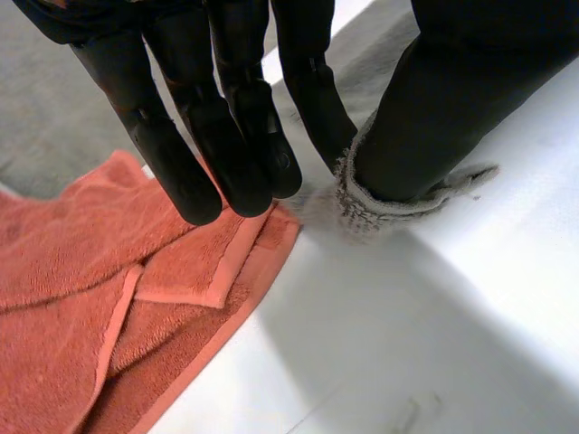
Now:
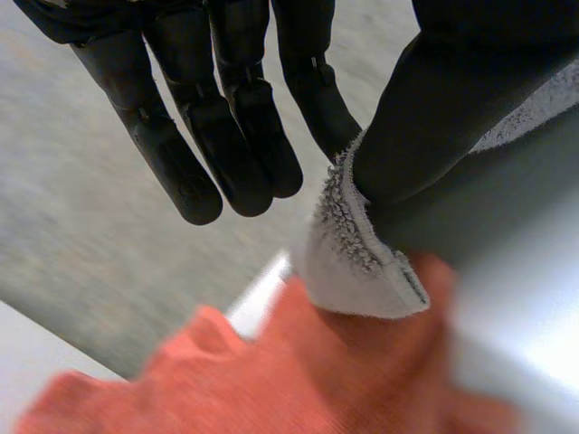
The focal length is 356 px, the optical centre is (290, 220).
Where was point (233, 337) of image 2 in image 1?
[142, 176]
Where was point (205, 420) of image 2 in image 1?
[108, 222]
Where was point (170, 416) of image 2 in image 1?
[80, 220]
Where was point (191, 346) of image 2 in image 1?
[103, 180]
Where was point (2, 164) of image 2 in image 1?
out of view
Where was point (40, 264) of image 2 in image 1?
out of view
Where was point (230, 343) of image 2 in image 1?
[138, 179]
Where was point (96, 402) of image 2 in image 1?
[13, 211]
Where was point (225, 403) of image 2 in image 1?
[125, 212]
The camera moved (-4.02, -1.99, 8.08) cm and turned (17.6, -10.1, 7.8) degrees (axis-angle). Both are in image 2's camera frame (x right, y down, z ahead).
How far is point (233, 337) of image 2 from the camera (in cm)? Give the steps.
In image 1: (142, 176)
Lens distortion: small
Without the rotation = (142, 176) rotated by (-17.6, 10.1, -7.8) degrees = (213, 301)
Shift in y = 301 - 337 = -36 px
Pixels from centre = 301 - 220 = 81 px
Depth = (focal length × move down - pixels from centre × move ahead) / shift = (356 × (-1.99) - 81 × 8.08) / (-36) = (-708.44 - 654.48) / (-36) = -1362.92 / (-36) = 37.9 cm
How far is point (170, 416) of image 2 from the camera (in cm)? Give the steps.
In image 1: (80, 220)
Lens distortion: small
Without the rotation = (80, 220) rotated by (-17.6, 10.1, -7.8) degrees = (157, 352)
Shift in y = 352 - 416 = -64 px
Pixels from centre = 352 - 220 = 132 px
Depth = (focal length × move down - pixels from centre × move ahead) / shift = (356 × (-1.99) - 132 × 8.08) / (-64) = (-708.44 - 1066.56) / (-64) = -1775 / (-64) = 27.7 cm
